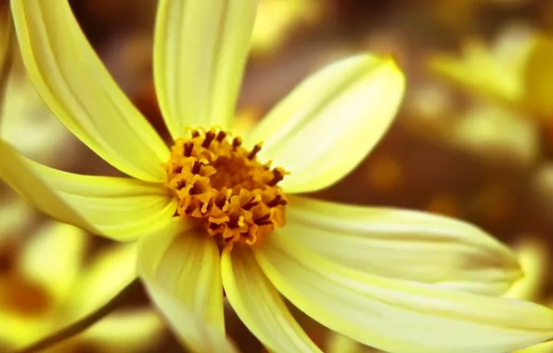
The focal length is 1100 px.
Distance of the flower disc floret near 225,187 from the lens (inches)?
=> 3 inches from the camera.
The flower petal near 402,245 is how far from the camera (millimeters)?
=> The camera is 89 millimeters from the flower petal near 402,245.
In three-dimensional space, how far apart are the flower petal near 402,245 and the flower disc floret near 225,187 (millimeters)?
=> About 16 millimeters, straight-line.
